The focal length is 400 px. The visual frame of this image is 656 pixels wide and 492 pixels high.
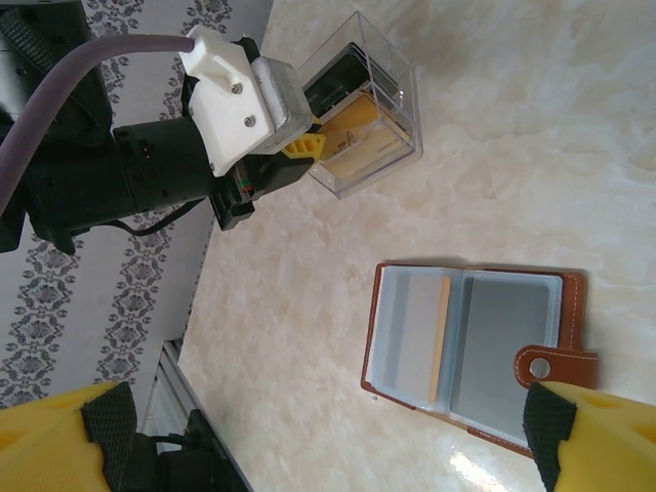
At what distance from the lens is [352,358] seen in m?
0.35

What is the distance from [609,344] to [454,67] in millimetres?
229

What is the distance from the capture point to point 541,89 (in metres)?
0.26

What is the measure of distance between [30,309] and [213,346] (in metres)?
0.31

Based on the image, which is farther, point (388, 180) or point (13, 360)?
point (13, 360)

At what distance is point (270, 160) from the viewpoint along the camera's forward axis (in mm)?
280

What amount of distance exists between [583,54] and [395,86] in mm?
136

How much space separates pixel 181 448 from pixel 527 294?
473mm

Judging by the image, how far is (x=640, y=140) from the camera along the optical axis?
0.686 feet

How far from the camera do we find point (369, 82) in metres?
0.32

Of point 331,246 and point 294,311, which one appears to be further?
point 294,311

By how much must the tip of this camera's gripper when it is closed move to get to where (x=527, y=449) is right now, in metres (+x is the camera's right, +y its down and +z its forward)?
(0.108, 0.073, 0.124)

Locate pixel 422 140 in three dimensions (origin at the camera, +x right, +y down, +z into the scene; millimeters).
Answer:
(78, -90, 331)

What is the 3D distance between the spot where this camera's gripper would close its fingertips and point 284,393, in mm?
350

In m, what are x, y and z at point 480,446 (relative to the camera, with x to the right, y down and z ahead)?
(0.094, 0.121, 0.246)

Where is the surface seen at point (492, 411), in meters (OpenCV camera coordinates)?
(0.096, 0.094, 0.235)

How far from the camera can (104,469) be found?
0.272 ft

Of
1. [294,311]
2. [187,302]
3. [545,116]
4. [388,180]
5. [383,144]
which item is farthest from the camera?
[187,302]

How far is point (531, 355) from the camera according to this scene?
19.3 centimetres

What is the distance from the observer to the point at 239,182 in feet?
0.87

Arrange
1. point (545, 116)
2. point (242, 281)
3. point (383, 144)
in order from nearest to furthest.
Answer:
point (545, 116), point (383, 144), point (242, 281)

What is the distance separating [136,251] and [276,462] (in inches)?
17.81

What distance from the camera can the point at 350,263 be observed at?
0.38 meters

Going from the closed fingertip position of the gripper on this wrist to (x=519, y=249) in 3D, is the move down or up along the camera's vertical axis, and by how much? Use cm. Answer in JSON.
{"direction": "up", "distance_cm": 3.6}

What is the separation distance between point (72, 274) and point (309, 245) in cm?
44.7

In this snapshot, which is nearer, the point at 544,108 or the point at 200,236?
the point at 544,108

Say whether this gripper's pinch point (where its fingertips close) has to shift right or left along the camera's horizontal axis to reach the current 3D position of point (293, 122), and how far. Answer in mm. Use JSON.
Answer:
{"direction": "left", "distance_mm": 19}
